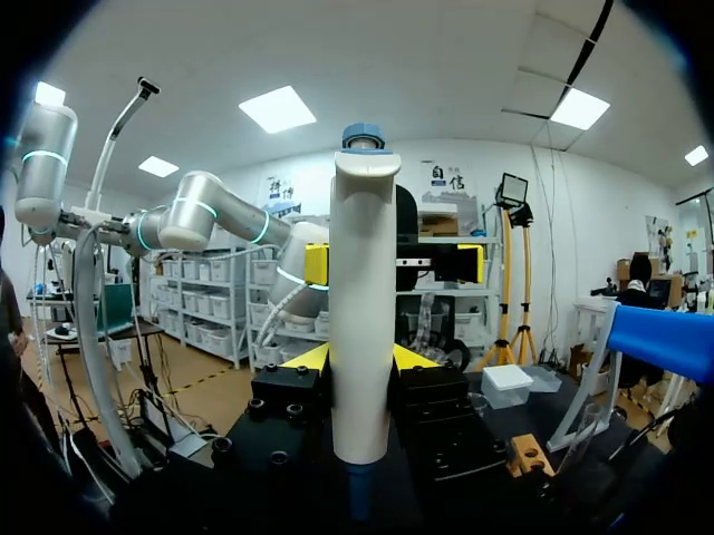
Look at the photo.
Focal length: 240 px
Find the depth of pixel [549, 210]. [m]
1.993 m
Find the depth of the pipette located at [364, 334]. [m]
0.083 m
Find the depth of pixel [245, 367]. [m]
2.176 m
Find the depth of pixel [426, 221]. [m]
2.108 m
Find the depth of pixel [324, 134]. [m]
2.356 m
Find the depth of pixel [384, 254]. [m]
0.085 m
